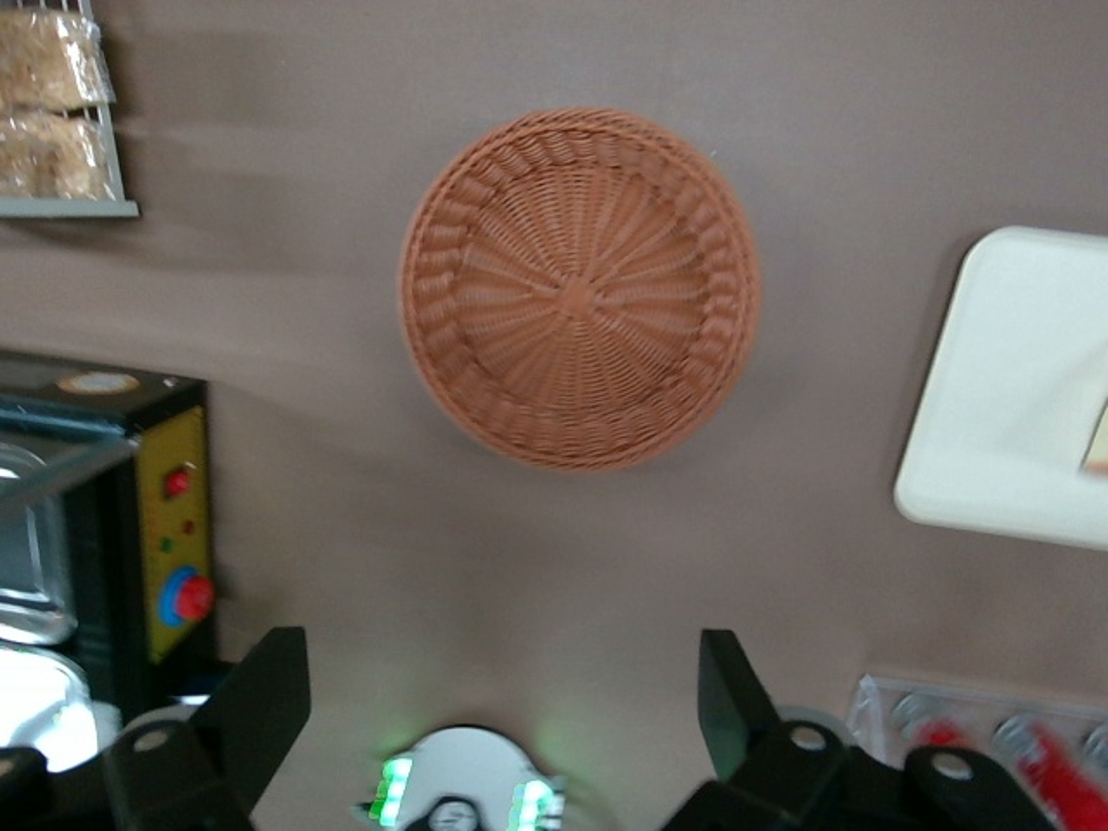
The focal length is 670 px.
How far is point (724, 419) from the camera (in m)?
0.624
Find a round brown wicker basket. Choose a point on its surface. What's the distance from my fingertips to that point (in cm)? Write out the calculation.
Where the fingertips would meet: pixel (508, 639), depth ≈ 16.3 cm
Round brown wicker basket: pixel (582, 286), depth ≈ 58.3 cm
Forward = object depth - fingertip depth = 58.3 - 16.3 = 42.0 cm
Right of the fingertips ≈ 3.3 cm
Down from the fingertips ≈ -17.2 cm
Total distance = √(forward² + right² + down²) = √(42.0² + 3.3² + (-17.2)²) = 45.5 cm
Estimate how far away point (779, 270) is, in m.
0.579
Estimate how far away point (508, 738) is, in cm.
74.7
